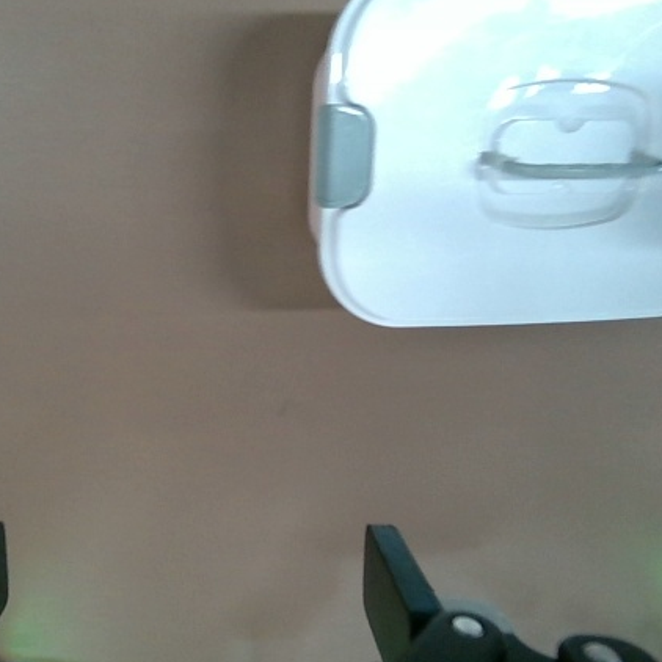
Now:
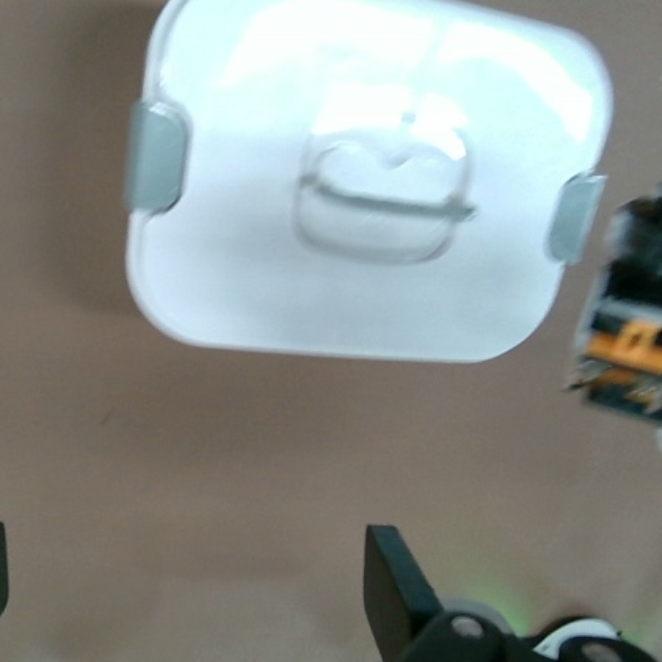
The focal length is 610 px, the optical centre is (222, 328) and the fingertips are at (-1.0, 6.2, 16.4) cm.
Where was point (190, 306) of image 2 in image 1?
[384, 294]
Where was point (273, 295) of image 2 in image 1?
[464, 273]
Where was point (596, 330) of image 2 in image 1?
out of view
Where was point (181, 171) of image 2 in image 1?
[369, 165]
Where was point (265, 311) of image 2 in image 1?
[457, 289]
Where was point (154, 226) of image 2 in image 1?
[346, 221]
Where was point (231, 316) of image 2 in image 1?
[424, 298]
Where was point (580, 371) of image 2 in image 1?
out of view
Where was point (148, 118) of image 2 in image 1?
[336, 119]
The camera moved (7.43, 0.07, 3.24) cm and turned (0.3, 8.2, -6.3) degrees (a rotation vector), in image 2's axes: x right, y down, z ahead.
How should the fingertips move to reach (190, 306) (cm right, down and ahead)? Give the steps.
In image 1: (384, 294)
Lens distortion: small
Without the rotation = (384, 294) rotated by (-0.3, -8.2, 6.3) degrees = (296, 311)
Parallax in x = 296 - 190 = 106 px
Pixels from centre = 296 - 222 = 74 px
Depth = (focal length * move right - pixels from centre * move ahead) / parallax = (610 * 7.43 - 74 * 3.24) / 106 = (4532.3 - 239.76) / 106 = 4292.54 / 106 = 40.5 cm
Right of the camera = (x - centre x) * depth / focal length = (190 - 222) * 40.5 / 610 = -2.1 cm
Down from the camera = (y - centre y) * depth / focal length = (306 - 328) * 40.5 / 610 = -1.5 cm
Offset = (right, down, depth) - fingertips = (-2.1, -1.5, 40.5) - (-1.0, 6.2, 16.4) = (-1.1, -7.7, 24.1) cm
Between the fingers? no
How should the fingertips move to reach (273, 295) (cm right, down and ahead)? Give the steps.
In image 1: (464, 273)
Lens distortion: small
Without the rotation = (464, 273) rotated by (-0.3, -8.2, 6.3) degrees = (372, 300)
Parallax in x = 372 - 273 = 99 px
Pixels from centre = 372 - 222 = 150 px
Depth = (focal length * move right - pixels from centre * move ahead) / parallax = (610 * 7.43 - 150 * 3.24) / 99 = (4532.3 - 486) / 99 = 4046.3 / 99 = 40.9 cm
Right of the camera = (x - centre x) * depth / focal length = (273 - 222) * 40.9 / 610 = 3.4 cm
Down from the camera = (y - centre y) * depth / focal length = (295 - 328) * 40.9 / 610 = -2.2 cm
Offset = (right, down, depth) - fingertips = (3.4, -2.2, 40.9) - (-1.0, 6.2, 16.4) = (4.4, -8.4, 24.5) cm
Between the fingers? no
